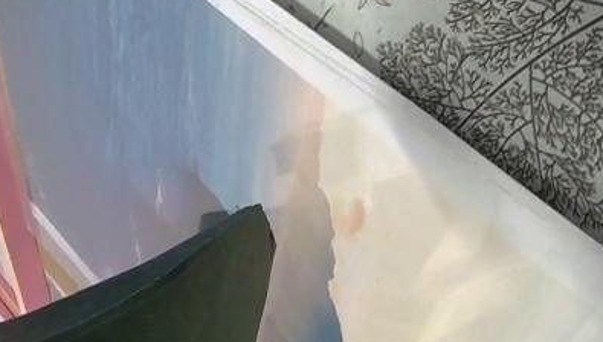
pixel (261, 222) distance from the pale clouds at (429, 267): 0.073 m
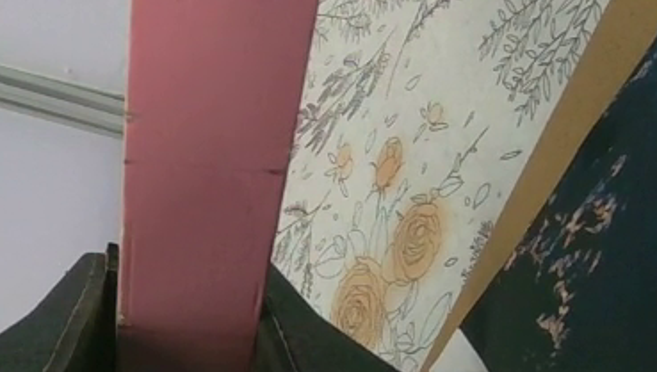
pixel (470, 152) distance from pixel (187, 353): 0.155 m
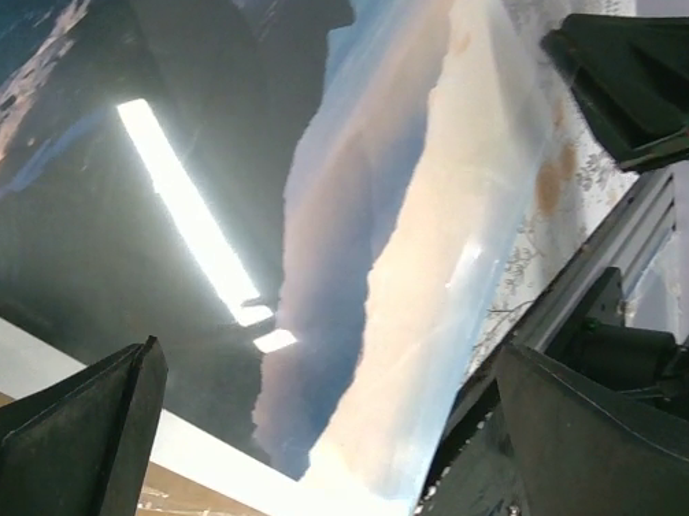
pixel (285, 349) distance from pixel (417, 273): 0.092 m
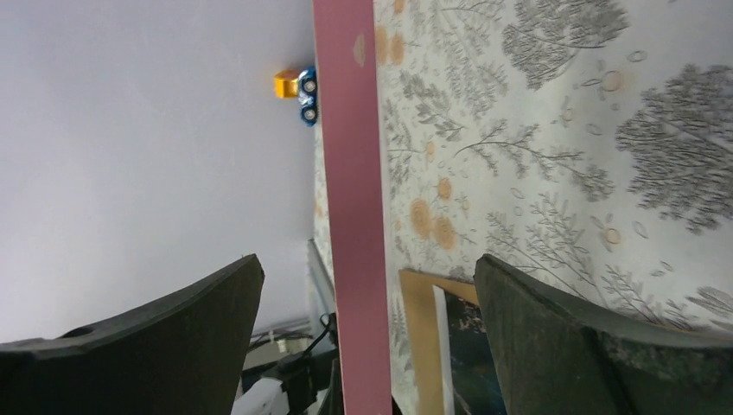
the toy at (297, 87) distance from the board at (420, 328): 0.439 m
